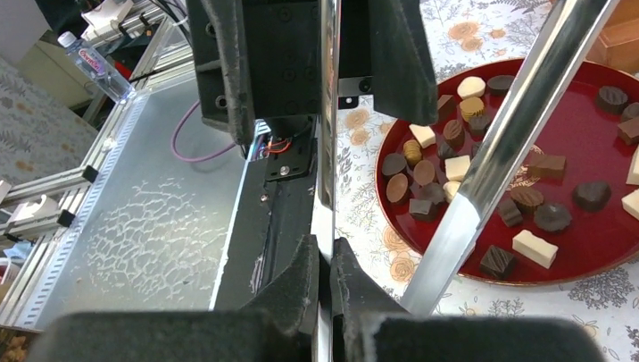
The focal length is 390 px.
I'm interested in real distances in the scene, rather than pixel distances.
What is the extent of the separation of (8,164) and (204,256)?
6.094 ft

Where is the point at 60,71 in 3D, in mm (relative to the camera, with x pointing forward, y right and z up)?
(2245, -1478, 619)

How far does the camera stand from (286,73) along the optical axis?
0.592 ft

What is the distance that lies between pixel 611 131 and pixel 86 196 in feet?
2.799

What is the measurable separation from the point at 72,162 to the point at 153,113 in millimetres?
1593

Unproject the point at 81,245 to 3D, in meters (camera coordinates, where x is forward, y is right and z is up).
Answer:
(0.671, -0.412, -0.112)

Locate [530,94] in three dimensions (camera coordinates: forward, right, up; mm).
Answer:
(96, 53, 22)

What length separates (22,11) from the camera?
6.976ft

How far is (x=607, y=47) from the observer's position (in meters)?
0.408

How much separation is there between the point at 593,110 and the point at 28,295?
2.855 ft

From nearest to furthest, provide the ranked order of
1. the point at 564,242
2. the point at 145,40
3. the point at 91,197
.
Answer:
the point at 564,242, the point at 91,197, the point at 145,40

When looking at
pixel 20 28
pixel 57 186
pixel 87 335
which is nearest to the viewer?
pixel 87 335

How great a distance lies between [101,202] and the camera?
72.6 centimetres

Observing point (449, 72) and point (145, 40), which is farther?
point (145, 40)

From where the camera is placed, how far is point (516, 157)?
0.101 metres

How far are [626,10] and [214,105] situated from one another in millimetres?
543

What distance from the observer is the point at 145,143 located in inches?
31.22

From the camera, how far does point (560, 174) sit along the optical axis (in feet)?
1.262

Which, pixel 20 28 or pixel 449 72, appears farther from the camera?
pixel 20 28

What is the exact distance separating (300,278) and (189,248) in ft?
1.625

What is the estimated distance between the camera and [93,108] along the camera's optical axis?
2373 millimetres

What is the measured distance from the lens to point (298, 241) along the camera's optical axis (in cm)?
48.4

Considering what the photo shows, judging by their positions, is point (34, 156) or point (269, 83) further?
point (34, 156)
